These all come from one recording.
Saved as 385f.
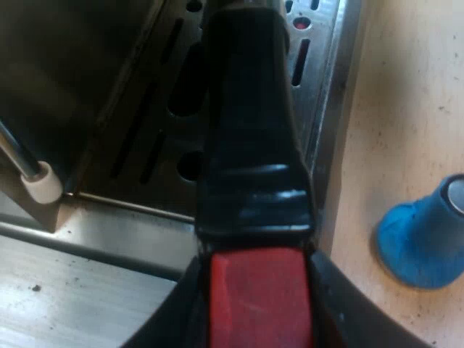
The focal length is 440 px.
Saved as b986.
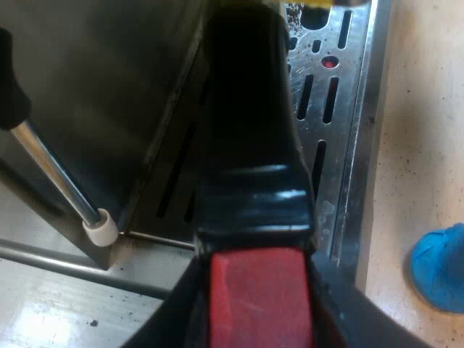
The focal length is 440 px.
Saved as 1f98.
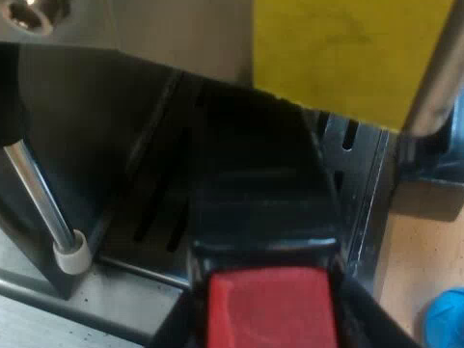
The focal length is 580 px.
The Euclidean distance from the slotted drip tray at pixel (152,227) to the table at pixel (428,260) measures 0.16m.
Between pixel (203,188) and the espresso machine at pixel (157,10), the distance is 0.03m.
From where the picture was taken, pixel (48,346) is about 0.25m away.
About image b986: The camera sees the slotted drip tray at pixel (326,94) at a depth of 0.27m.
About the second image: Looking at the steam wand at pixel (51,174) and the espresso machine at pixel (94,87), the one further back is the espresso machine.
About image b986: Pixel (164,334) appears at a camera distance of 0.08m.
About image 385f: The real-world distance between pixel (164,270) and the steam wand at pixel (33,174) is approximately 0.07m.
